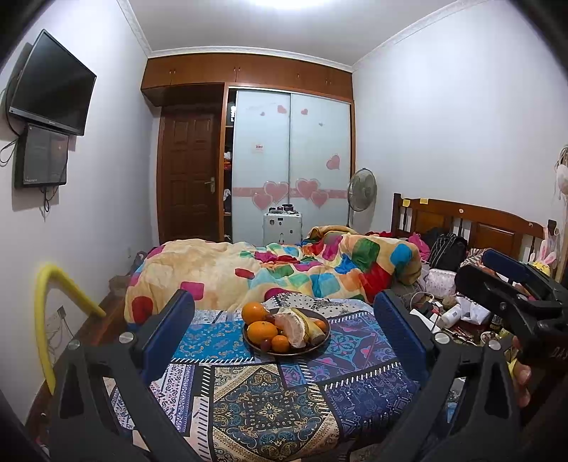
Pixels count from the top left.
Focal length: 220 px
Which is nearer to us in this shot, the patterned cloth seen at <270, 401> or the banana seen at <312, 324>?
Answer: It's the patterned cloth.
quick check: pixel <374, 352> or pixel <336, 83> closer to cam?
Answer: Going with pixel <374, 352>.
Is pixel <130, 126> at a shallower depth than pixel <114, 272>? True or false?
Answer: False.
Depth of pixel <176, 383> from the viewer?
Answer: The depth is 27.7 centimeters.
